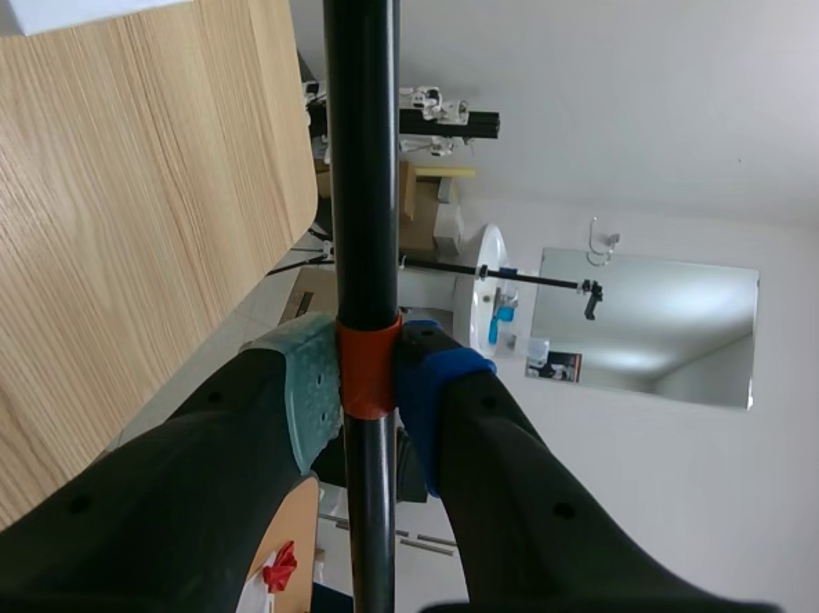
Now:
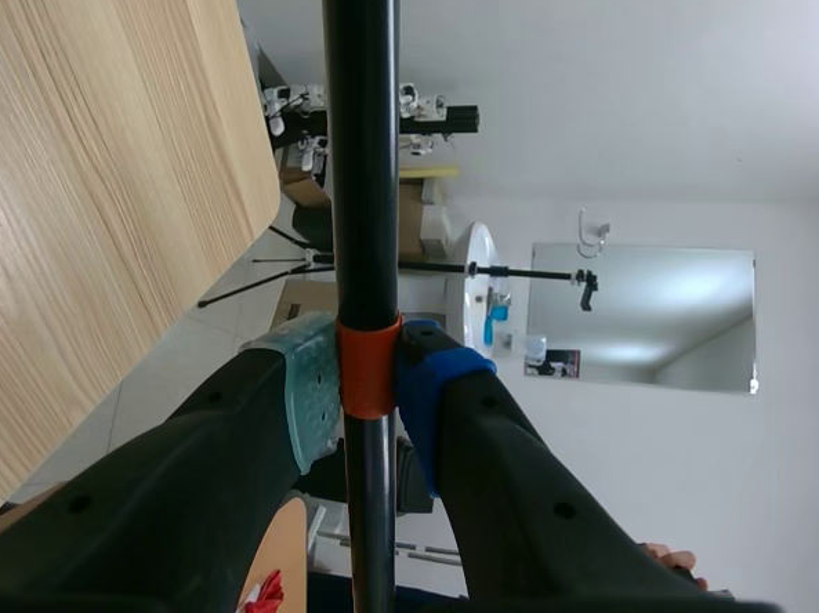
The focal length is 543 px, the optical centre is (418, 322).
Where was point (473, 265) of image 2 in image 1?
[483, 268]
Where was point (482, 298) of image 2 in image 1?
[490, 298]
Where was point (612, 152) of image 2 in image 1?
[627, 165]
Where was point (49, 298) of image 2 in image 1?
[133, 293]
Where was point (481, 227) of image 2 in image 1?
[494, 229]
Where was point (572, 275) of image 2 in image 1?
[578, 284]
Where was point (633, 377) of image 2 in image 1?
[632, 385]
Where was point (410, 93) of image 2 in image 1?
[435, 96]
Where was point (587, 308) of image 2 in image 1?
[591, 317]
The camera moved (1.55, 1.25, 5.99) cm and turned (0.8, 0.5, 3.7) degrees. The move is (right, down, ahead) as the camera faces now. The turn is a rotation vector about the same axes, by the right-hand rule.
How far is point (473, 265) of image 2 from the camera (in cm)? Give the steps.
Match in image 1: (483, 268)
Lens distortion: small
Without the rotation = (483, 268) rotated by (-0.8, -0.5, -3.7) degrees = (475, 272)
Parallax in y = 272 - 265 = 7 px, too small to triangulate
Depth by eye ≈ 143.1 cm
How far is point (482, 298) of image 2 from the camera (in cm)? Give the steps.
Match in image 1: (490, 298)
Lens distortion: small
Without the rotation = (490, 298) rotated by (-0.8, -0.5, -3.7) degrees = (484, 301)
Parallax in y = 301 - 298 = 3 px, too small to triangulate
Depth by eye ≈ 222.3 cm
